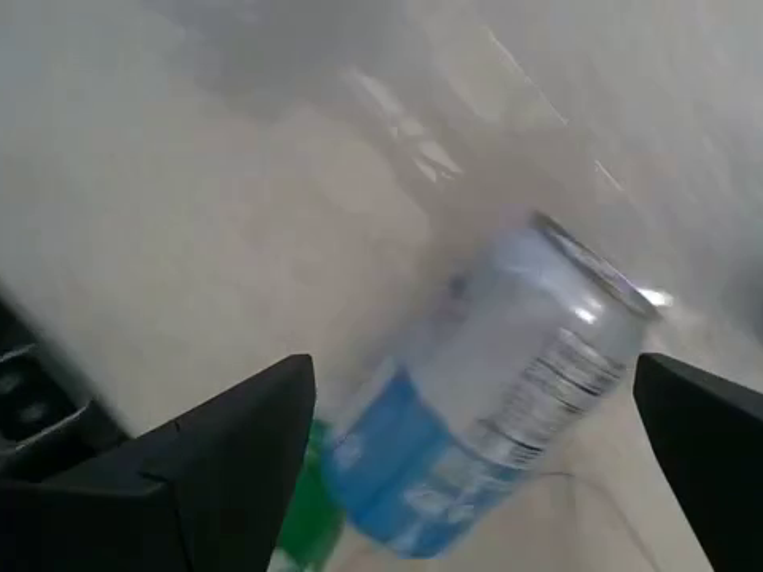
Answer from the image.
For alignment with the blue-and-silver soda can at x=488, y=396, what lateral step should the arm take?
right 0.4 centimetres

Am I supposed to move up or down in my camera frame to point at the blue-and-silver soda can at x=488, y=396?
down

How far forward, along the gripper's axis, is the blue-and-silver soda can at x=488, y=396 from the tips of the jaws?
1.9 centimetres

